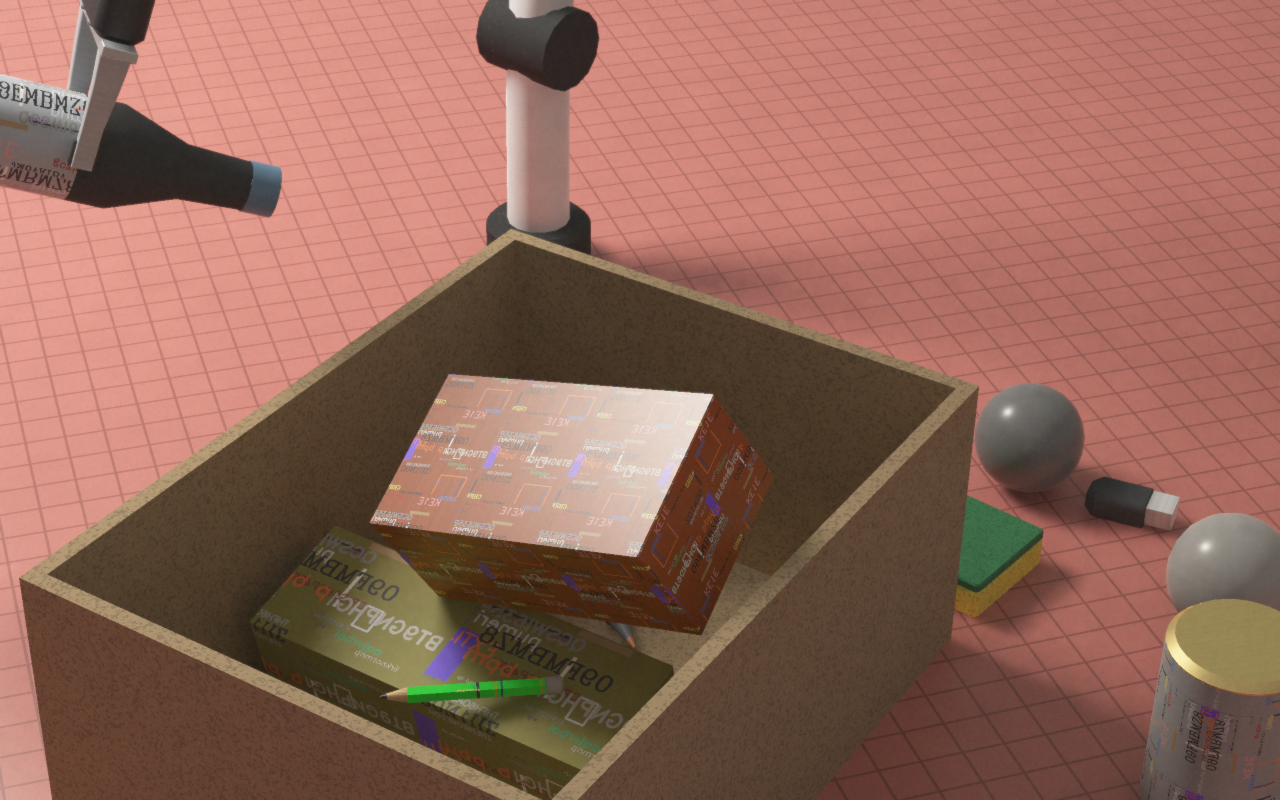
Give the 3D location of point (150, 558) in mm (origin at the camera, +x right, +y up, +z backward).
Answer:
(-241, -78, -1217)

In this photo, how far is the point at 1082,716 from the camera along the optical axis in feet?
4.400

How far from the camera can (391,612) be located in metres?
1.269

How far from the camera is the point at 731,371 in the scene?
54.34 inches

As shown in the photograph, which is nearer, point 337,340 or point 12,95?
point 12,95

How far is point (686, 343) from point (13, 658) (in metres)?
0.412

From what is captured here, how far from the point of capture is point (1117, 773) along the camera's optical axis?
1303 millimetres

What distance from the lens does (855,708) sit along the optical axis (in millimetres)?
1293

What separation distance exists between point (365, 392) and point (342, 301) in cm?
36.4

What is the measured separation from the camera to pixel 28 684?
134.7 centimetres

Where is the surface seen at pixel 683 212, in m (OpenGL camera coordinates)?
(0.032, 0.137, -1.806)

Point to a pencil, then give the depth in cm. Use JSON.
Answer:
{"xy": [478, 690], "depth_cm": 121.0}

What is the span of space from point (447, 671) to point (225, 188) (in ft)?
1.077

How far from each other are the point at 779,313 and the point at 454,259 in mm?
236

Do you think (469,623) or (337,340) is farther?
(337,340)

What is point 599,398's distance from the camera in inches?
47.44

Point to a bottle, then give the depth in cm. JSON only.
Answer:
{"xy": [122, 157], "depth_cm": 135.3}

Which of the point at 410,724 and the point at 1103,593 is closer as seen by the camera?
the point at 410,724

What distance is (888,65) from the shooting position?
2020 mm
